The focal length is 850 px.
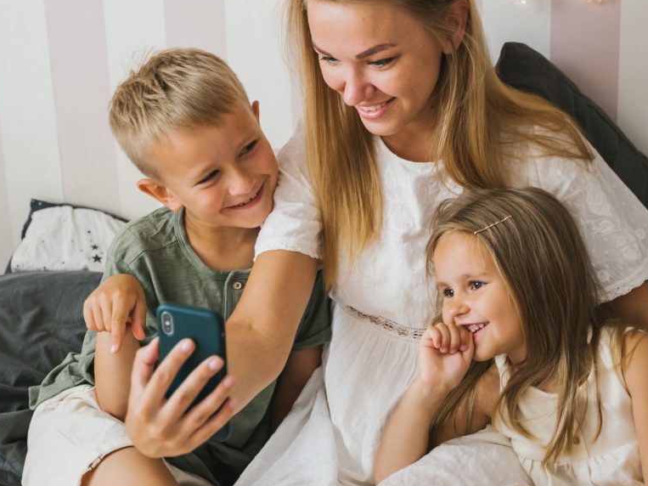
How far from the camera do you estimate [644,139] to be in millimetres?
1605

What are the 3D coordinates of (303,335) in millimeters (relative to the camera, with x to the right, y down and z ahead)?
(-36, 166, 1534)

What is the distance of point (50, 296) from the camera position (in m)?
1.78

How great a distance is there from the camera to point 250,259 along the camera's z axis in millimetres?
1488

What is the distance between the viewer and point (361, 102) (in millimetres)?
1243

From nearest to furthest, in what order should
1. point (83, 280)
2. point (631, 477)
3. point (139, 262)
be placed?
point (631, 477) → point (139, 262) → point (83, 280)

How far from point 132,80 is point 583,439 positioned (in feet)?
3.00

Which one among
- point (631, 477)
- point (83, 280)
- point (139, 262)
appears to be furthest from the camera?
point (83, 280)

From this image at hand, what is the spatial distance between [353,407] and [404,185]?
372 millimetres

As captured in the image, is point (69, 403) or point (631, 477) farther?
point (69, 403)

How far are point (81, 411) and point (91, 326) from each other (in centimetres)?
16

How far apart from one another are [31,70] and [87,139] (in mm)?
208

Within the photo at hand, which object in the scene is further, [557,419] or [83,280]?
[83,280]

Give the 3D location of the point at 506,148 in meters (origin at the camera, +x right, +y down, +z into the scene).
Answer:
(0.30, -0.15, 1.37)

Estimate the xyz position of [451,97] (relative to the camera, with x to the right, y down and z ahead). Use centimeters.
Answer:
(20, -23, 131)

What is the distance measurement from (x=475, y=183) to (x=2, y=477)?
963 mm

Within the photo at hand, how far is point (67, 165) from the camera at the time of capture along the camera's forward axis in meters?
2.05

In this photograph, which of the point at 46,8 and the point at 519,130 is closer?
the point at 519,130

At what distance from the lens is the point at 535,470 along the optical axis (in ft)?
4.17

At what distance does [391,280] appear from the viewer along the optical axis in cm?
140

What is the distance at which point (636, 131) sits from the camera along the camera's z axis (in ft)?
5.27

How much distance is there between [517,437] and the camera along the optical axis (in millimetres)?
1296

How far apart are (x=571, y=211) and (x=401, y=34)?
1.30 feet
